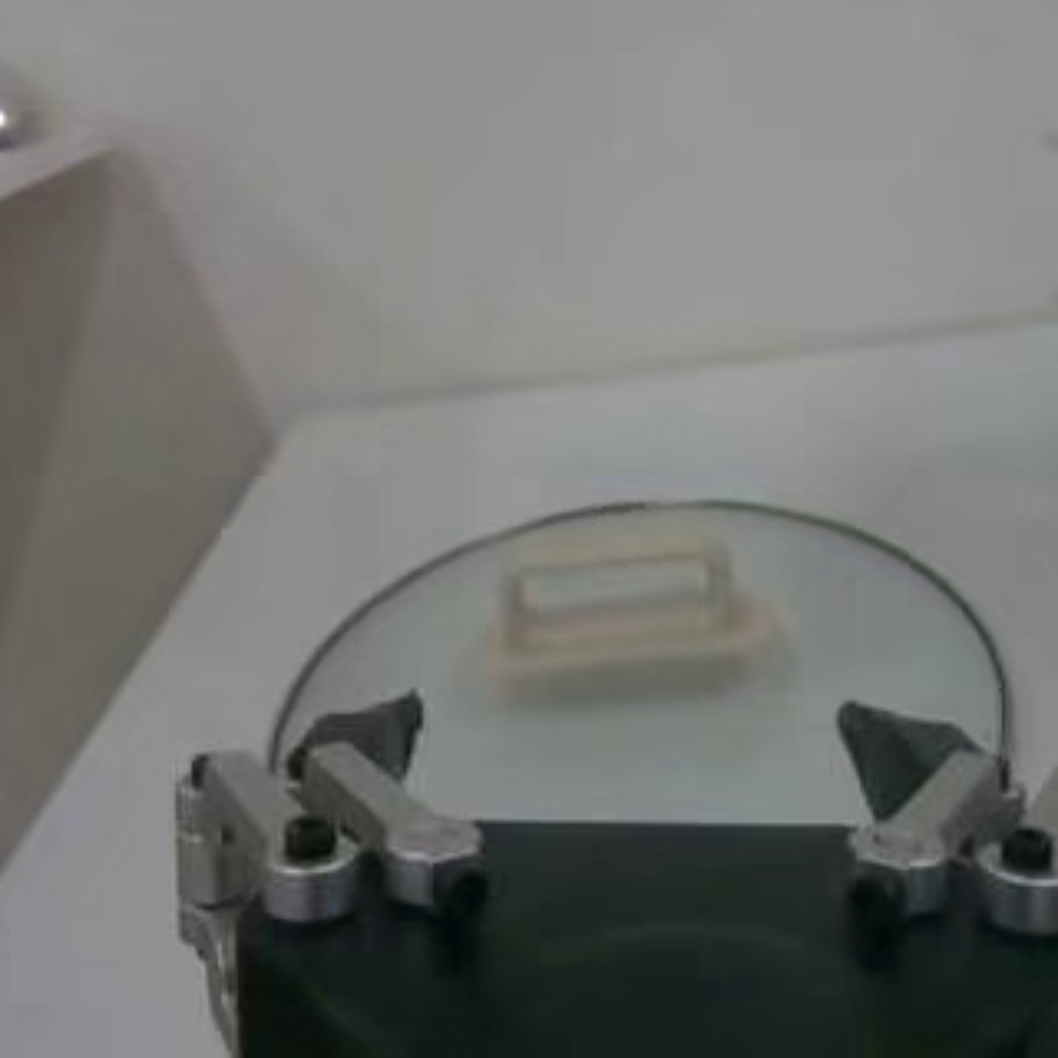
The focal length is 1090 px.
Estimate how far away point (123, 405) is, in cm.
75.2
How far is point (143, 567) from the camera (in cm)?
80.7
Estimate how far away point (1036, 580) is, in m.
0.46
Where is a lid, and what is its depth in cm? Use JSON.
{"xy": [633, 646], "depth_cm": 39.5}
